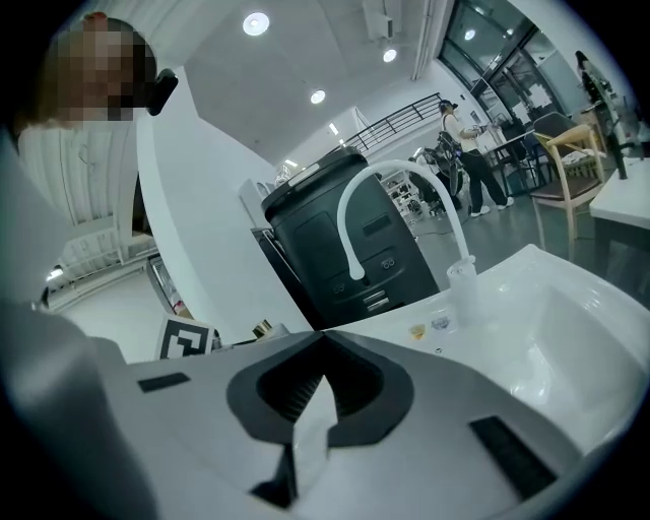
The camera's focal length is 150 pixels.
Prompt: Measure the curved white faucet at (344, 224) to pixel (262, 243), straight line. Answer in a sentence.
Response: In the real scene, the curved white faucet at (344, 224) and pixel (262, 243) are separated by 84 cm, point to point.

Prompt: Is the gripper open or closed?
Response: Can't tell from this view

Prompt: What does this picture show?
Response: A fisheye view from a gripper shows a white sink with a curved spout, a large dark bin-like container, and a person standing near tables and chairs in a bright indoor space.

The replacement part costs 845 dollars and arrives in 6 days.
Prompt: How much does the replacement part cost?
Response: 845 dollars

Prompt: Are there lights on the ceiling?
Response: Yes, there are

